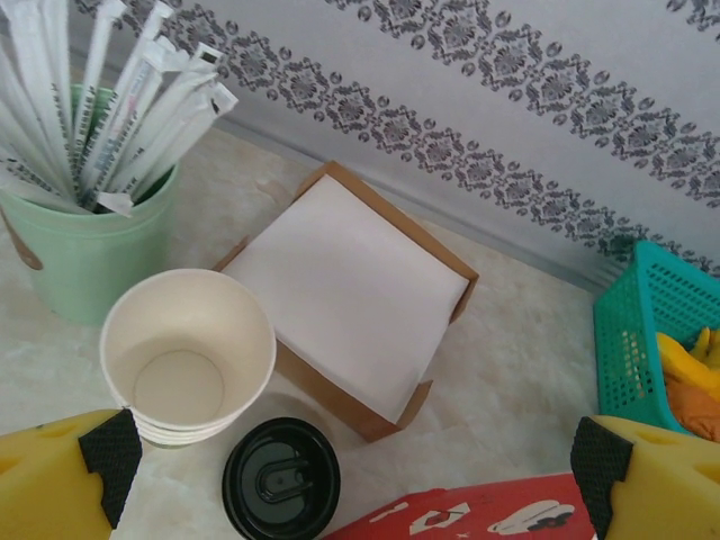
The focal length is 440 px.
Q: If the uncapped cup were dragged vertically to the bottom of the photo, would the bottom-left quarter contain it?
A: yes
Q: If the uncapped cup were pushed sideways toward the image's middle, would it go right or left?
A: right
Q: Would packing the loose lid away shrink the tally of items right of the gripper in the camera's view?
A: no
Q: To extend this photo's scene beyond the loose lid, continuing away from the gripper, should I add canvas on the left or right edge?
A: left
